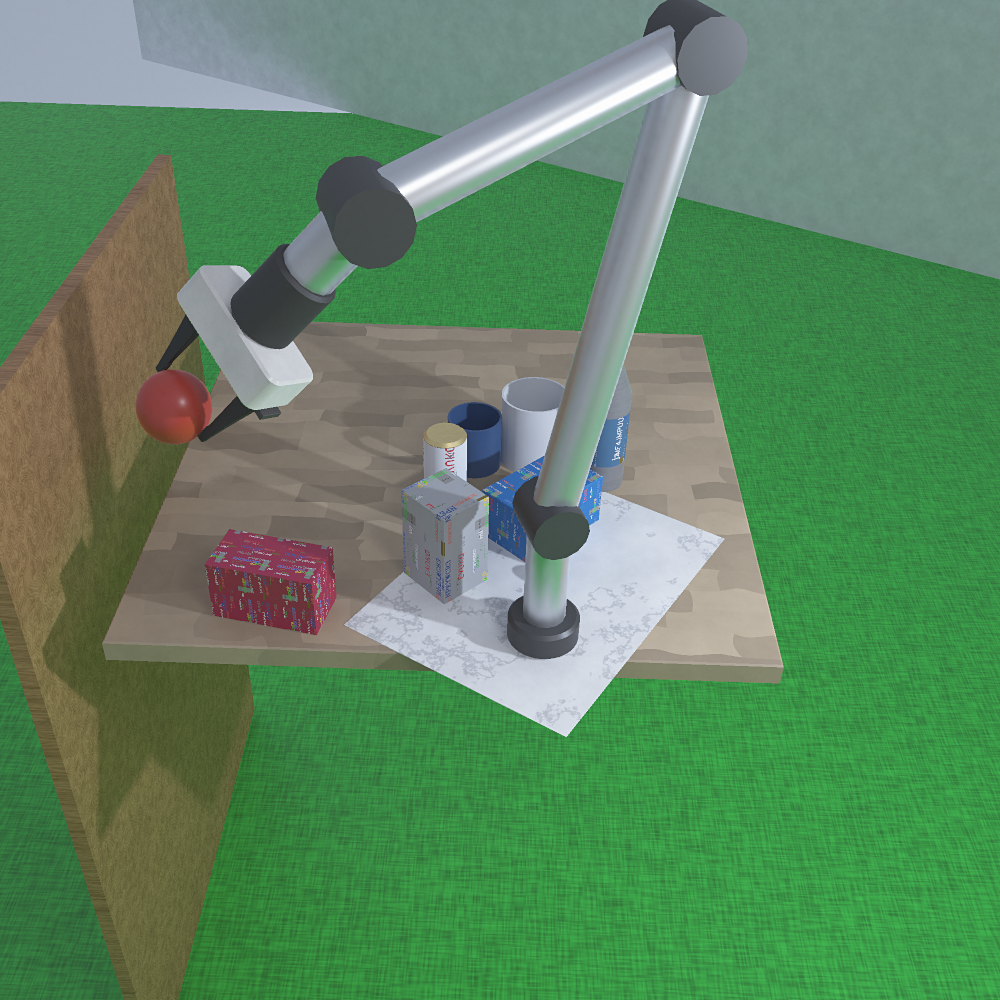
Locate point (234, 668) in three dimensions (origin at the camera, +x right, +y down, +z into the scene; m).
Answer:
(-0.526, 0.334, 2.243)

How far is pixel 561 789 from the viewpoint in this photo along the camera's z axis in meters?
2.291

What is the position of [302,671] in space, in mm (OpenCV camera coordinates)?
(-442, 384, 2534)

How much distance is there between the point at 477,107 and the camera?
513.3 cm

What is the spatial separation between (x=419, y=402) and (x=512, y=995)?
1036 millimetres

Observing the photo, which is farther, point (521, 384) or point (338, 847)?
point (338, 847)

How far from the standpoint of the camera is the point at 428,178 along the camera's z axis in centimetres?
83.6

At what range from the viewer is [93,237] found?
4327 mm

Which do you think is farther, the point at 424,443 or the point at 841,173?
the point at 841,173

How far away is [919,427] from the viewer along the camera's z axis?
3408mm

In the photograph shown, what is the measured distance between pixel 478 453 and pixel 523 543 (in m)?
0.182

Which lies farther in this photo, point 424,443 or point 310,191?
point 310,191

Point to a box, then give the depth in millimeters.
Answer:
(445, 534), 1260 millimeters

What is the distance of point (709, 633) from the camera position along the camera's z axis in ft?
4.250

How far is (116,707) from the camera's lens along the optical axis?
1.554 meters

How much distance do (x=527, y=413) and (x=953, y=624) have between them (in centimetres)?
167.7

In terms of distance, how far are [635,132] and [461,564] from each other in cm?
386.6

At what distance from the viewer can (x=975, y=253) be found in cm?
424.3
